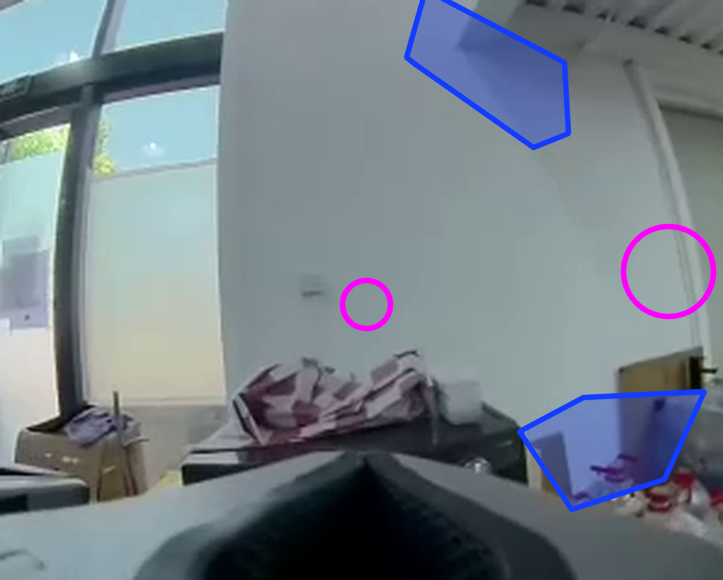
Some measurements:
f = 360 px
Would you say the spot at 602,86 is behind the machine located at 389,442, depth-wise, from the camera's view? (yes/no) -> Yes
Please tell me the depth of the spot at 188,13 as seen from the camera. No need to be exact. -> 1.8 m
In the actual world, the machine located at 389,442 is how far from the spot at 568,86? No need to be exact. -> 1.9 m
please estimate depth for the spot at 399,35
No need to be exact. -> 1.5 m
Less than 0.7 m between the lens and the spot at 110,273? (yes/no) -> No
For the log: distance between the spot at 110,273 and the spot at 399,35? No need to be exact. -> 1.8 m
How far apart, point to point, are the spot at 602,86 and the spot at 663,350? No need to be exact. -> 1.4 m
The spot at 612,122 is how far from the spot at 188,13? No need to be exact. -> 2.5 m
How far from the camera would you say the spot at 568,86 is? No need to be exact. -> 1.6 m
